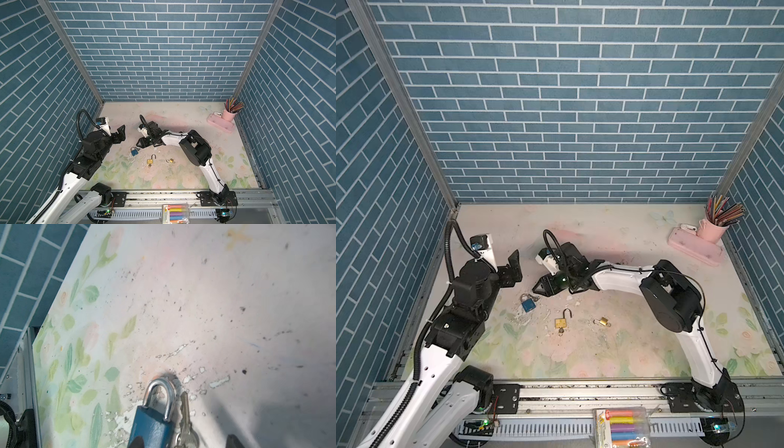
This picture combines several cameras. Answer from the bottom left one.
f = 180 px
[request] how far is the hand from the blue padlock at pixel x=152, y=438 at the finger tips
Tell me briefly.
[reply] The fingertips are 49 millimeters from the blue padlock at pixel x=152, y=438.
